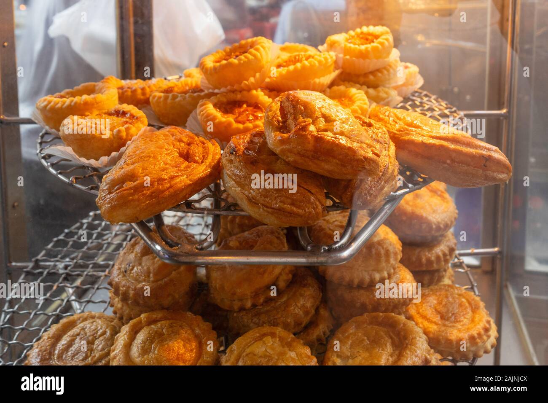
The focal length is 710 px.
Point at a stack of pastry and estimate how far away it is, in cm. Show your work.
Location: (427, 233)
Opposite edges: (423, 187), (431, 285)
Apparent span = √((431 - 423)² + (285 - 187)²) = 98 px
Real span ≈ 8.9 cm
Distance = focal length · real span / apparent span = 710 · 8.9 / 98 = 64.5 cm
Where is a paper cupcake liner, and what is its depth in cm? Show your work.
Location: (92, 162)
Opposite edges: (44, 153), (155, 131)
Apparent span = √((155 - 44)² + (153 - 131)²) = 113 px
Real span ≈ 9.0 cm
Distance = focal length · real span / apparent span = 710 · 9.0 / 113 = 56.5 cm
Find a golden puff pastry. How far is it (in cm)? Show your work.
Location: (441, 149)
Opposite edges: (369, 116), (507, 179)
Apparent span = √((507 - 369)² + (179 - 116)²) = 152 px
Real span ≈ 11.1 cm
Distance = focal length · real span / apparent span = 710 · 11.1 / 152 = 51.8 cm
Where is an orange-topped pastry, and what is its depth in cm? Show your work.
Location: (166, 341)
Opposite edges: (114, 343), (216, 339)
Apparent span = √((216 - 114)² + (343 - 339)²) = 102 px
Real span ≈ 7.8 cm
Distance = focal length · real span / apparent span = 710 · 7.8 / 102 = 54.3 cm
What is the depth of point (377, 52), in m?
0.65
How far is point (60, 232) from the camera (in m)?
0.74
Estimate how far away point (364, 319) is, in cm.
57.8
